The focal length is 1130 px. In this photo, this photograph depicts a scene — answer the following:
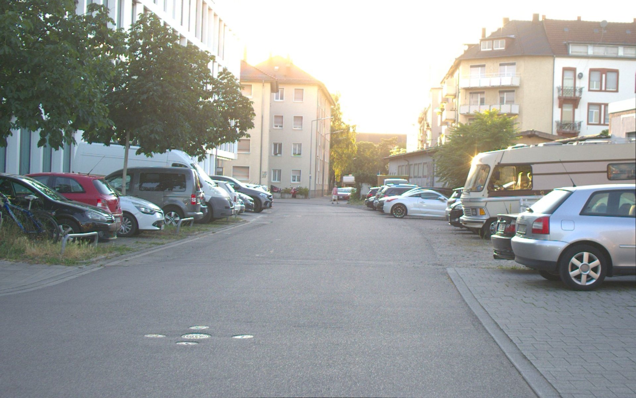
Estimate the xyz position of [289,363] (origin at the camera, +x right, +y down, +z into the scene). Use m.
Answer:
(-0.21, 1.37, 9.33)

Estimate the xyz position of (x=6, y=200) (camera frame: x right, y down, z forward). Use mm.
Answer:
(-5735, 95, 21008)

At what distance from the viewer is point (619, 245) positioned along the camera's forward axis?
1514 cm

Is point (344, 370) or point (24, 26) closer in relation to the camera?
point (344, 370)

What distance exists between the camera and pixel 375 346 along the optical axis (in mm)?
10303

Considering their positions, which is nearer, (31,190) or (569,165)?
(31,190)

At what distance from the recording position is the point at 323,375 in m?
8.80

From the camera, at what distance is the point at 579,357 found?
9717mm

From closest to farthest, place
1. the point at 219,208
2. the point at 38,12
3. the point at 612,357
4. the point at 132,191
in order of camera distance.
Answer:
the point at 612,357 < the point at 38,12 < the point at 132,191 < the point at 219,208

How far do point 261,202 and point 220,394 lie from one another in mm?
43179

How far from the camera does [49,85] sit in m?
19.7

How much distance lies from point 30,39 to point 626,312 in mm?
13358

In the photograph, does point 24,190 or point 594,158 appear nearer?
point 24,190

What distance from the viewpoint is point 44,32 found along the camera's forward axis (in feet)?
66.9

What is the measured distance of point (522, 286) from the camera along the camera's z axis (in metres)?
15.7

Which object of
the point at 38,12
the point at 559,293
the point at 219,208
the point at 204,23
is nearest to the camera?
the point at 559,293

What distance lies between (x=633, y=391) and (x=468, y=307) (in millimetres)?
5279

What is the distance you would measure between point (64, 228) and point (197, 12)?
49.8 metres

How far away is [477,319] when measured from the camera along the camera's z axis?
12304mm

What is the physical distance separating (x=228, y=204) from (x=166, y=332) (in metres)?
27.1

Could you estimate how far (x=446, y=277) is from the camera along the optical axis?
17.1m

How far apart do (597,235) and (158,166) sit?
65.6 ft

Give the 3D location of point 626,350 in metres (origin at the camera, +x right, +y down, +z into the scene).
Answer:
(2.78, 1.38, 10.16)
